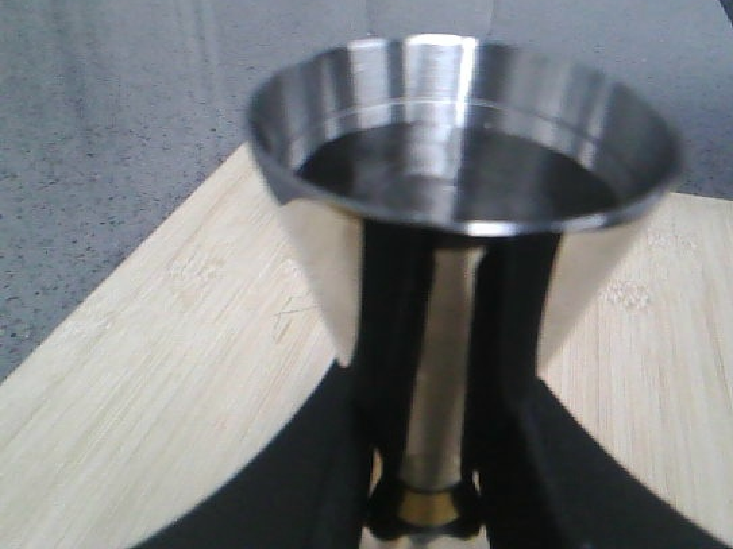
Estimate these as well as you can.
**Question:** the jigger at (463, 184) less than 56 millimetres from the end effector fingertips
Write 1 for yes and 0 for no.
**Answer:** 1

